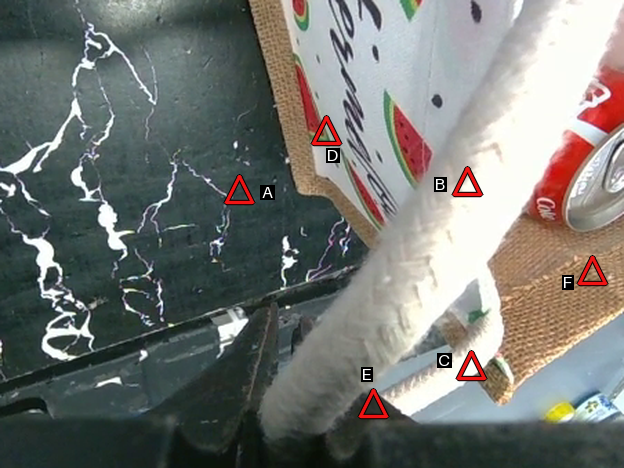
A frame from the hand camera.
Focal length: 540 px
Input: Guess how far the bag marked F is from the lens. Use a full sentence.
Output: Seen from the camera, the bag marked F lies at a depth of 0.212 meters.
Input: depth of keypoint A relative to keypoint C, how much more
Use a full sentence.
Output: Keypoint A is more remote from the camera than keypoint C by 0.134 meters.
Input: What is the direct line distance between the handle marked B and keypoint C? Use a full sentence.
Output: A straight line from the handle marked B to keypoint C would be 0.106 meters long.
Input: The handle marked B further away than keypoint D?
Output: no
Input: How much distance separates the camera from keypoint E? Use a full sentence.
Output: Keypoint E has a depth from the camera of 0.083 meters.
